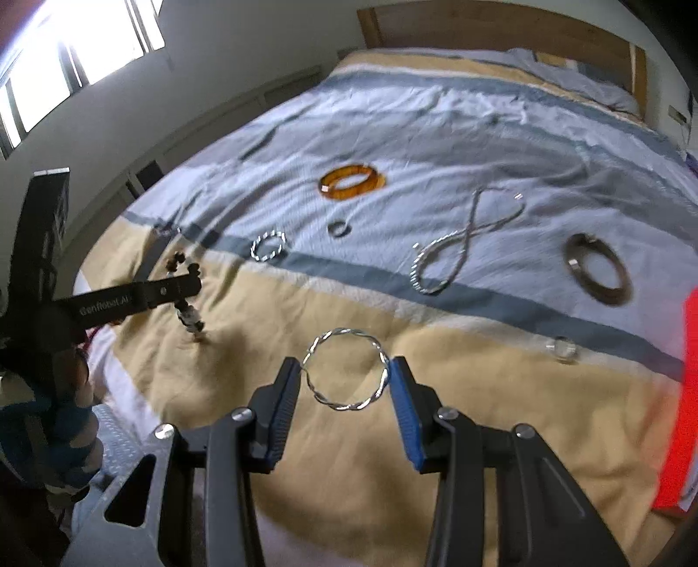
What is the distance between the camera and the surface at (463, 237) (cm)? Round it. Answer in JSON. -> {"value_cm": 21}
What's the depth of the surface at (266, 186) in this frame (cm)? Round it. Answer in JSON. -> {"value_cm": 34}
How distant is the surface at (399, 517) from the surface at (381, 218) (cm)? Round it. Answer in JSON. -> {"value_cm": 24}
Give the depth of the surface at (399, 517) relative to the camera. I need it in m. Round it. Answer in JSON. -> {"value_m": 0.10}
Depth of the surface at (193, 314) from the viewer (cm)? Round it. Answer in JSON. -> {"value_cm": 20}
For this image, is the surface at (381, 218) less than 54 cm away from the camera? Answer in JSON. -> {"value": true}
